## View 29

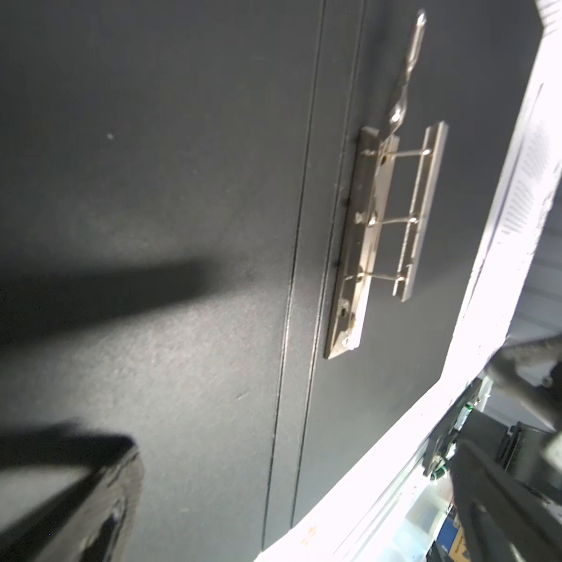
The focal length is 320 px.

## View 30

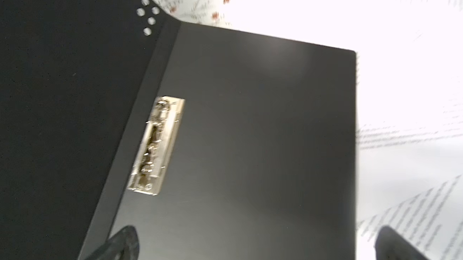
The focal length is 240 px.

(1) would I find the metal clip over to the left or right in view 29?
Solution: Right
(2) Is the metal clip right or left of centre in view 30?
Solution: Left
